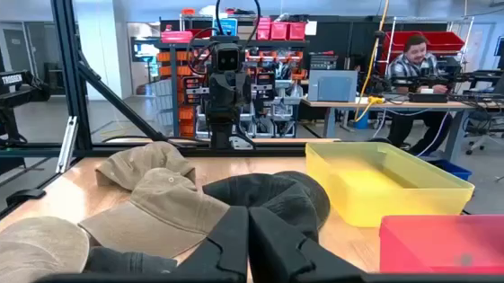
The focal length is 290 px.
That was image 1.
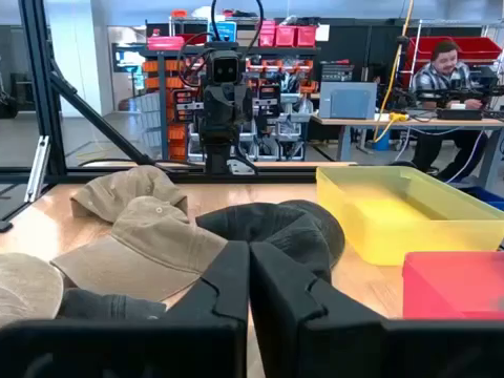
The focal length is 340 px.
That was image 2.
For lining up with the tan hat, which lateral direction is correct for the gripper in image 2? Left.
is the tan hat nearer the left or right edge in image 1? Left.
